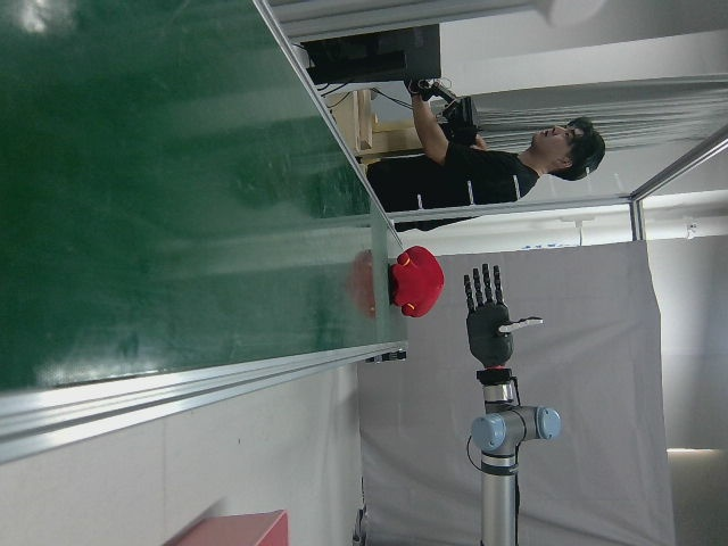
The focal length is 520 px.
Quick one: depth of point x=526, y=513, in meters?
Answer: 1.599 m
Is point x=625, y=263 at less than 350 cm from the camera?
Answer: yes
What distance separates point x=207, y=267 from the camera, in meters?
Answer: 0.263 m
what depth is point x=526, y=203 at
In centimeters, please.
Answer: 165.7 cm
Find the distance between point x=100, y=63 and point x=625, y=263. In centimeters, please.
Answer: 168.3 cm
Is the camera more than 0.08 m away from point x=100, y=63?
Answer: yes
